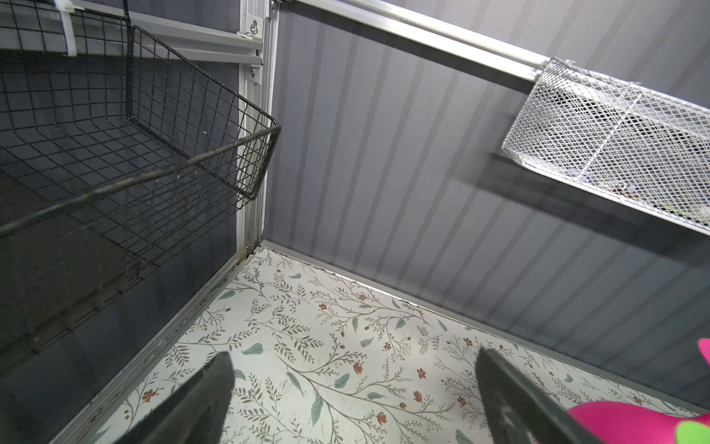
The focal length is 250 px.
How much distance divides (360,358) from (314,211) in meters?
0.299

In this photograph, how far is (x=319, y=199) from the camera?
55.3 cm

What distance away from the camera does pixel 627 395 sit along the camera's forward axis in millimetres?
522

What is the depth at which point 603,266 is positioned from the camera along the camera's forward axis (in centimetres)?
47.9

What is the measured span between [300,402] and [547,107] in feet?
1.612

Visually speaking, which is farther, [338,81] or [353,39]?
[338,81]

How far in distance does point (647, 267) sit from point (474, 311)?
0.316 m

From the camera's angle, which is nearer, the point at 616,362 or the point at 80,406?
the point at 80,406

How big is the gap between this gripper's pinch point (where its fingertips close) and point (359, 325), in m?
0.419

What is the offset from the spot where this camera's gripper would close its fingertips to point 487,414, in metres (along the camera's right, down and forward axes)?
(0.049, 0.014, -0.004)

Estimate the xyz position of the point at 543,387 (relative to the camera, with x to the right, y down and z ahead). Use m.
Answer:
(0.367, 0.302, 0.484)

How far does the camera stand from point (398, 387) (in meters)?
0.415

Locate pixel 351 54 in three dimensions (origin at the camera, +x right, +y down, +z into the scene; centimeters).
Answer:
(-0.6, -25.9, 41.0)

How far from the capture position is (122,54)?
0.223 metres

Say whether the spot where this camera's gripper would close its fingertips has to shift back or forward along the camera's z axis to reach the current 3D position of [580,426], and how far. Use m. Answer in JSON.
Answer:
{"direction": "back", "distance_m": 0.033}

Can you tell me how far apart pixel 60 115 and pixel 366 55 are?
373 mm

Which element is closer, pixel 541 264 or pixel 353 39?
pixel 353 39

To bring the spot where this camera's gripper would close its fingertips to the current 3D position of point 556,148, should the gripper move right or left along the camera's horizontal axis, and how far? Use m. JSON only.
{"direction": "right", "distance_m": 0.242}

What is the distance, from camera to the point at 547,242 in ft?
1.580

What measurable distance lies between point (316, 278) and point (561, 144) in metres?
0.468

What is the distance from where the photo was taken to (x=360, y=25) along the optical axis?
0.390 m

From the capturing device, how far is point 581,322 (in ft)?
1.792

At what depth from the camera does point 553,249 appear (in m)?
0.485

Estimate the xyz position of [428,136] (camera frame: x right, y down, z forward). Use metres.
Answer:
(0.130, -0.142, 0.442)

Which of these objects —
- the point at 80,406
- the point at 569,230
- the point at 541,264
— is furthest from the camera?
the point at 541,264

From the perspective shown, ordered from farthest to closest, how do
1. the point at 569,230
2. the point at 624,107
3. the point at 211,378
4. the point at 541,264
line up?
the point at 541,264, the point at 569,230, the point at 624,107, the point at 211,378

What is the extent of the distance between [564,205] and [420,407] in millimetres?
410
